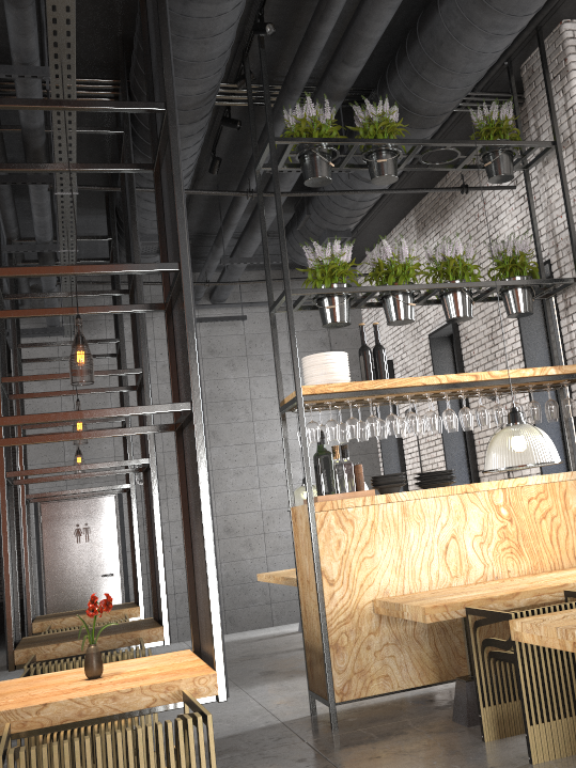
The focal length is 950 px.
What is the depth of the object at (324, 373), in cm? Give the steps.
Opposite edges: (303, 373), (350, 376)
Physical span ≈ 34.3 cm
Apparent span = √((350 - 303)² + (376 - 373)²) = 47 px
Depth = focal length · physical span / apparent span = 950 · 34.3 / 47 = 693.3 cm
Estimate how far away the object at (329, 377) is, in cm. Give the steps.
Opposite edges: (303, 380), (350, 376)
Physical span ≈ 33.9 cm
Apparent span = √((350 - 303)² + (380 - 376)²) = 47 px
Depth = focal length · physical span / apparent span = 950 · 33.9 / 47 = 685.2 cm
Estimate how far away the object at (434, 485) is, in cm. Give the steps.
Opposite edges: (416, 486), (454, 484)
Physical span ≈ 27.2 cm
Apparent span = √((454 - 416)² + (486 - 484)²) = 38 px
Depth = focal length · physical span / apparent span = 950 · 27.2 / 38 = 680.0 cm
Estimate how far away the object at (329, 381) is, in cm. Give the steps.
Opposite edges: (303, 383), (349, 382)
Physical span ≈ 33.3 cm
Apparent span = √((349 - 303)² + (383 - 382)²) = 46 px
Depth = focal length · physical span / apparent span = 950 · 33.3 / 46 = 687.7 cm
